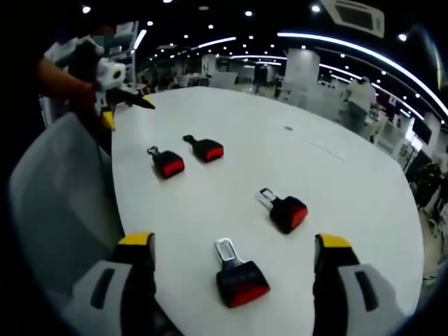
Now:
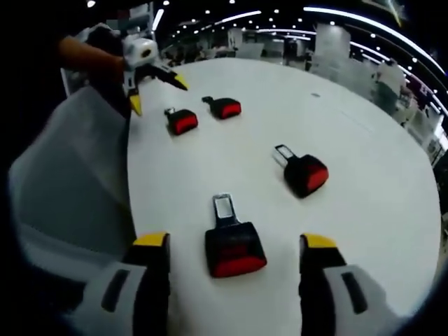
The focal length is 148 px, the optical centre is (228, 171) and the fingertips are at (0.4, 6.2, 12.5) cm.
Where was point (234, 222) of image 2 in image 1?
[238, 263]
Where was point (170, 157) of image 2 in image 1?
[162, 203]
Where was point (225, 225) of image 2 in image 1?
[230, 266]
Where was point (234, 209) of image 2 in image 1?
[235, 252]
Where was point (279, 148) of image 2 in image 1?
[263, 192]
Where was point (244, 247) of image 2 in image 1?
[252, 281]
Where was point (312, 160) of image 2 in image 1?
[294, 201]
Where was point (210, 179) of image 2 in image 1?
[206, 225]
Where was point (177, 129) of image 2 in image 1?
[165, 173]
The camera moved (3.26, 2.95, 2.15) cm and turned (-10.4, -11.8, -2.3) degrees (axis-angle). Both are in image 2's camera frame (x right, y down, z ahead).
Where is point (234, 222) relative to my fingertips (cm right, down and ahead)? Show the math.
Match in image 1: (238, 263)
Lens distortion: significant, but it mostly cancels in the depth
Without the rotation = (238, 263) rotated by (10.4, 11.8, 2.3) degrees = (264, 232)
Parallax in x = 264 − 234 = 30 px
Pixels from centre = 264 − 228 = 36 px
Depth = (focal length × move right − pixels from centre × move ahead) / parallax = (148 × 3.26 − 36 × 2.15) / 30 = (482.48 − 77.4) / 30 = 405.08 / 30 = 13.5 cm
Right of the camera ≈ 0.6 cm
Down from the camera ≈ 5.0 cm
From the fingertips = (right, down, depth) − fingertips = (0.6, 5.0, 13.5) − (0.4, 6.2, 12.5) = (0.2, -1.2, 1.0) cm
If I closed now, would that point be between the fingertips? maybe
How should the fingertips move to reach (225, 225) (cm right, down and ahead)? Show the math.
Match in image 1: (230, 266)
Lens distortion: significant, but it mostly cancels in the depth
Without the rotation = (230, 266) rotated by (10.4, 11.8, 2.3) degrees = (256, 234)
Parallax in x = 256 − 225 = 31 px
Pixels from centre = 256 − 228 = 28 px
Depth = (focal length × move right − pixels from centre × move ahead) / parallax = (148 × 3.26 − 28 × 2.15) / 31 = (482.48 − 60.2) / 31 = 422.28 / 31 = 13.6 cm
Right of the camera ≈ -0.3 cm
Down from the camera ≈ 5.3 cm
From the fingertips = (right, down, depth) − fingertips = (-0.3, 5.3, 13.6) − (0.4, 6.2, 12.5) = (-0.7, -0.9, 1.1) cm
If I closed now, would that point be between the fingertips? maybe
